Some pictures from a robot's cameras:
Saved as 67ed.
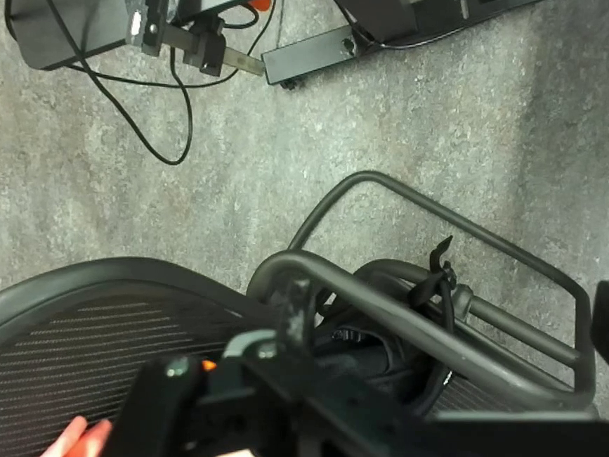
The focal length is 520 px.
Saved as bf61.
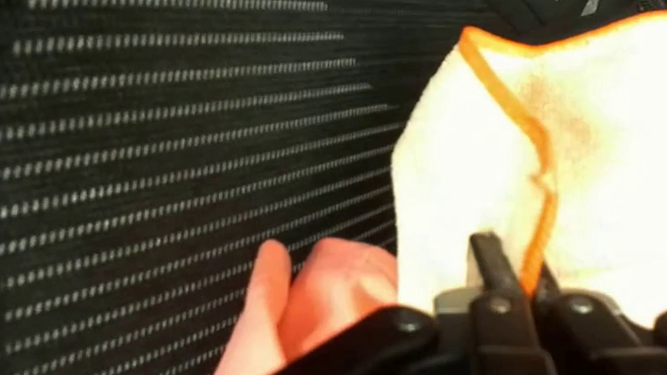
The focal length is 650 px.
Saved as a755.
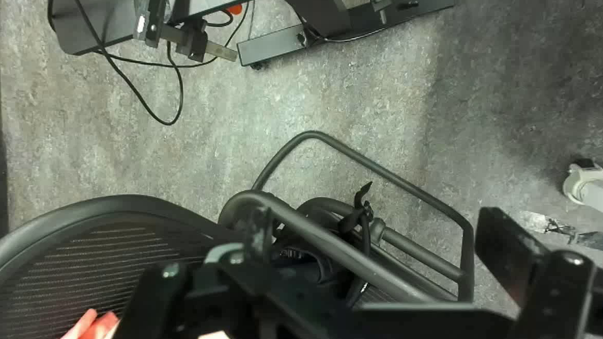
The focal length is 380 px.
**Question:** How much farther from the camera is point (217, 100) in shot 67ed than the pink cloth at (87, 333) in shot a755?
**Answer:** 91.7 centimeters

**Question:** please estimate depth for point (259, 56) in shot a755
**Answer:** 117.3 centimeters

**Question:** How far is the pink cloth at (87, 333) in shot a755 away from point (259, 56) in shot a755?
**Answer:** 93.5 centimeters

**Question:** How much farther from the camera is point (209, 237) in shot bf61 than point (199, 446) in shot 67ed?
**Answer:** 9.6 centimeters

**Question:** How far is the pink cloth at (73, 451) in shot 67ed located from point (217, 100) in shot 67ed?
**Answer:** 103.2 centimeters

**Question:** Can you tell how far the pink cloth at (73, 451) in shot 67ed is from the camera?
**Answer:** 42.5 centimeters

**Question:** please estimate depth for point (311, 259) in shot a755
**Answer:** 59.5 centimeters

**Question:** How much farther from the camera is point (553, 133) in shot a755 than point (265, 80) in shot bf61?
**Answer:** 86.1 centimeters

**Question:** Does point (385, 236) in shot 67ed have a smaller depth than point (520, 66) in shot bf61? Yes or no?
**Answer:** No

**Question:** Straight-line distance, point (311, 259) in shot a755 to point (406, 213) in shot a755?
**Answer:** 67.5 centimeters

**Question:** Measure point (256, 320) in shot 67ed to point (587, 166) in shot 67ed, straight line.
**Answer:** 87.0 centimeters

